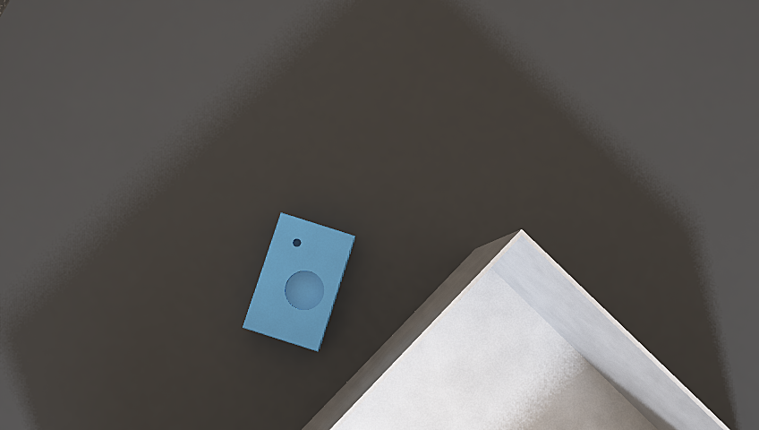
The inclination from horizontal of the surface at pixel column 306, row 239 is 0 deg.
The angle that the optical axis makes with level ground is 83 deg.
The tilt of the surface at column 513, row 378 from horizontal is 0 deg.
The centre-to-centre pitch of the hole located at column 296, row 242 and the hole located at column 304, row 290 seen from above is 1 inch.
